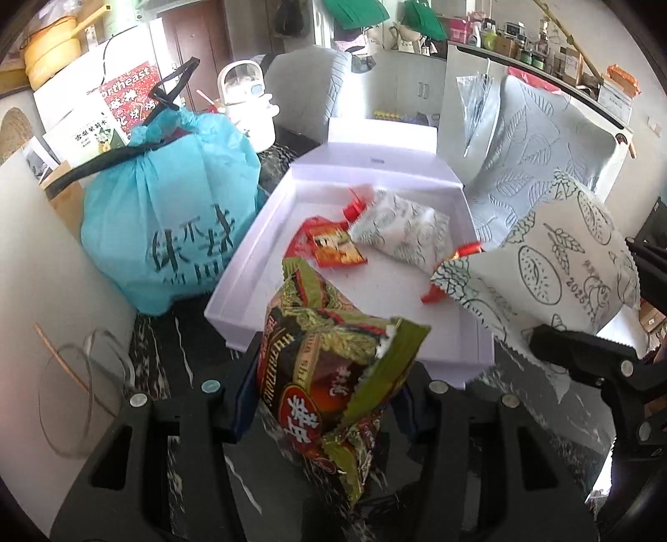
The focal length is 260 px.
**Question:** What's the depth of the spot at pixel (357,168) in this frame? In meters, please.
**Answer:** 0.30

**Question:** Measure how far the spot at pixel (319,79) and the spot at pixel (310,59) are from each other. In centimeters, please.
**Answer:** 10

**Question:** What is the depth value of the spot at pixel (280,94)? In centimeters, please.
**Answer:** 58

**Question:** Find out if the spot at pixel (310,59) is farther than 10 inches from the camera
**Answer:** Yes.

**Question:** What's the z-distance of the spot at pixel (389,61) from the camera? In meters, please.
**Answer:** 1.62

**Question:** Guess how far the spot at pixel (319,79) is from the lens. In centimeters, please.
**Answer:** 44

